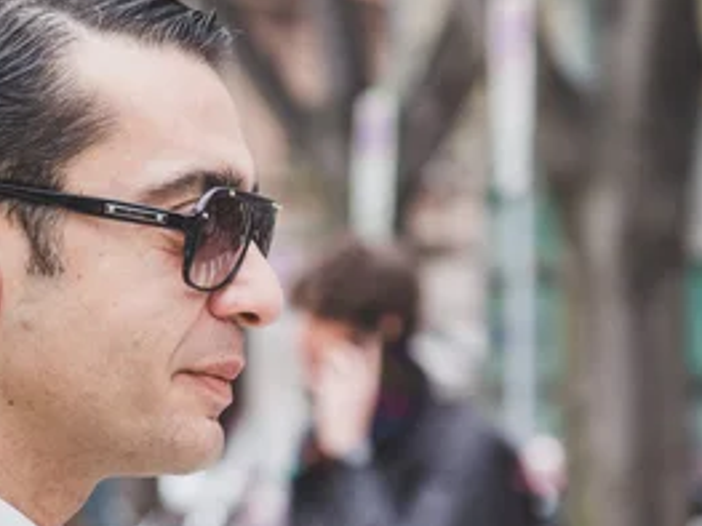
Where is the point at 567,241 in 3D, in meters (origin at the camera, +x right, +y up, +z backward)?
(0.87, 0.09, -10.58)

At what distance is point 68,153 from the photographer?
1832 millimetres

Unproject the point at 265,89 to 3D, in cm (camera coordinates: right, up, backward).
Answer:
(-45, 91, -1371)

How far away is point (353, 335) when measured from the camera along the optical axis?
5.05 meters

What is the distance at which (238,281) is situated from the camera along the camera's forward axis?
193 cm

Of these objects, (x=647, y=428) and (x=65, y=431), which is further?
(x=647, y=428)

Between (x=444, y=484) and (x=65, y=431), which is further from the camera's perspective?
(x=444, y=484)

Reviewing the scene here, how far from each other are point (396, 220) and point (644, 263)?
307cm

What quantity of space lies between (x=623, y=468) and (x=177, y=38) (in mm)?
8093

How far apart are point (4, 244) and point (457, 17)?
10912 millimetres

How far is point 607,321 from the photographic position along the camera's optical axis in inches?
394

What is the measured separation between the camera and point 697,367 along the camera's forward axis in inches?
919

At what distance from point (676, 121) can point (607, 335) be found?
2.82ft

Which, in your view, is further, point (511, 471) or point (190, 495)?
point (190, 495)

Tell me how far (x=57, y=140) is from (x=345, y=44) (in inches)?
452

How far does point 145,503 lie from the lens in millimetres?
16285

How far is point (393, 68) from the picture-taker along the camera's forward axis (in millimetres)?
31985

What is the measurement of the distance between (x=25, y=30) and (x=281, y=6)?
44777 mm

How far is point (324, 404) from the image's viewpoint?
16.4ft

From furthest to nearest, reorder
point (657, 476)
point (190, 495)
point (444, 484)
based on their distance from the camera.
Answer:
point (190, 495) > point (657, 476) > point (444, 484)

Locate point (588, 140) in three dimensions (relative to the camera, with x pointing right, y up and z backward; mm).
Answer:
(915, 473, -10136)

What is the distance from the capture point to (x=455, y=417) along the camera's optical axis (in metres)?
5.20

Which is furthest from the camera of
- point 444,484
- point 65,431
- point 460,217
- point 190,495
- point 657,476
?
point 460,217
